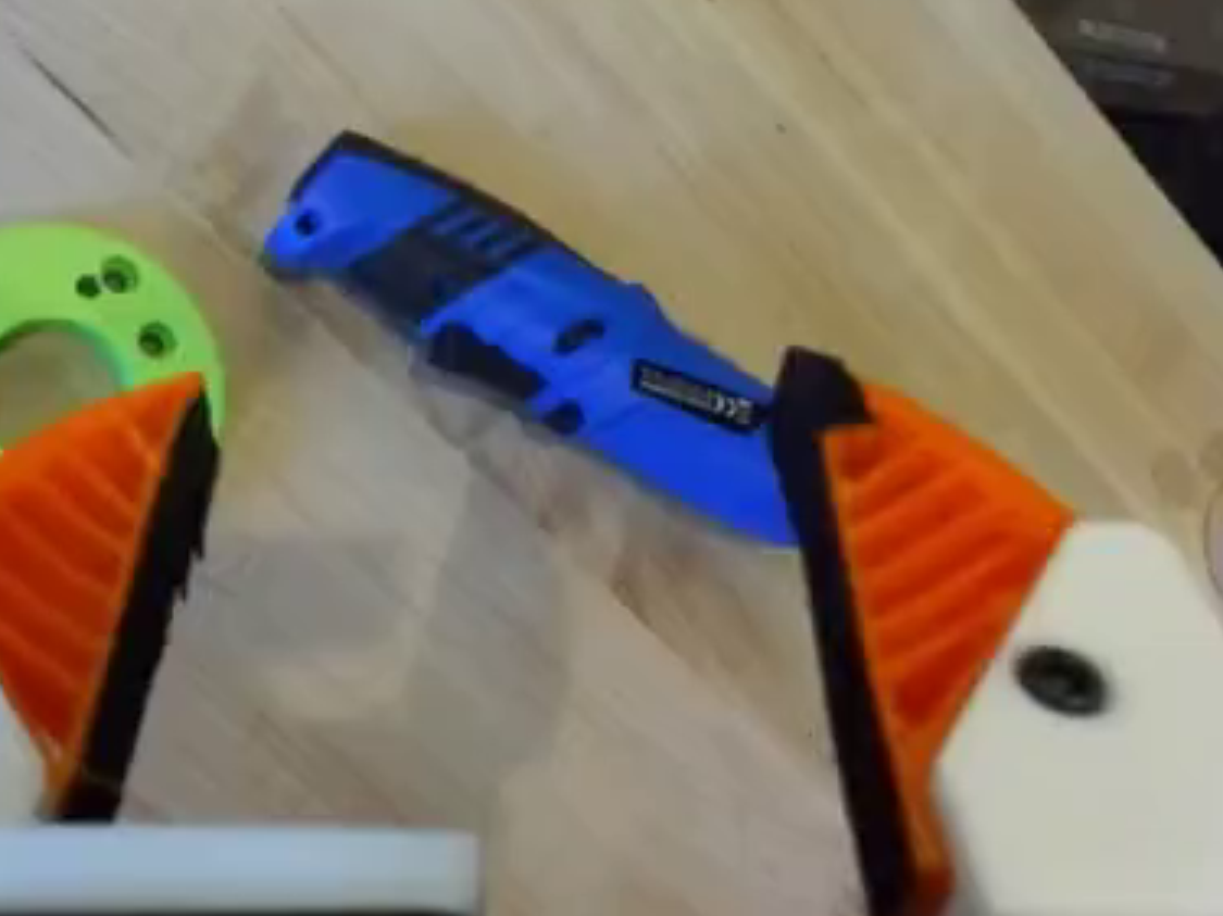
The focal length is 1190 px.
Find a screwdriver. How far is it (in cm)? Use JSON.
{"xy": [529, 347], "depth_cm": 33.8}
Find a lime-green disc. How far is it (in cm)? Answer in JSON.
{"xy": [40, 363], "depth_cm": 30.9}
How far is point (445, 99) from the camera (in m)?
0.382
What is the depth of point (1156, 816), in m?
0.101
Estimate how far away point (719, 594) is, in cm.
39.8
